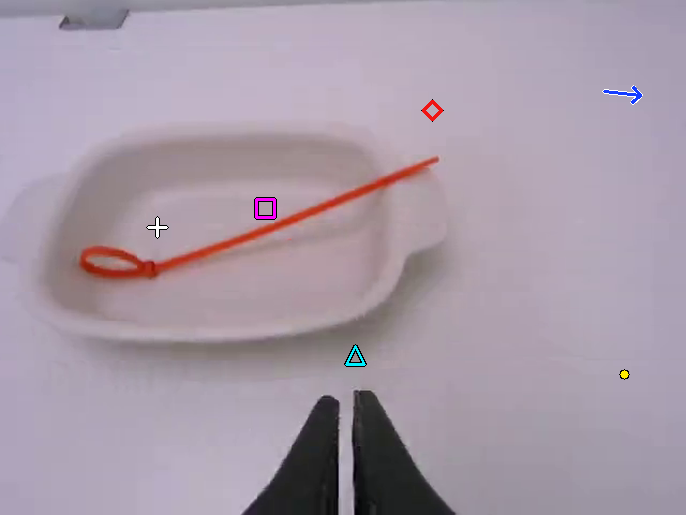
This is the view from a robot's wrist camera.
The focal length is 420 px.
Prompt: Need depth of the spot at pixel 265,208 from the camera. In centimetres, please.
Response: 27.7

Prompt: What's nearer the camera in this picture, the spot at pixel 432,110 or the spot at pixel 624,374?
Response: spot at pixel 624,374

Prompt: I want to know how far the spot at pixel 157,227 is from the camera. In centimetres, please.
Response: 27.0

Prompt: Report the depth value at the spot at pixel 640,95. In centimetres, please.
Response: 34.2

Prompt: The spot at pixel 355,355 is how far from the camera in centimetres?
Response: 22.1

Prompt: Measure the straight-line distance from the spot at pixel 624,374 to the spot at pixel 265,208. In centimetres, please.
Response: 22.5

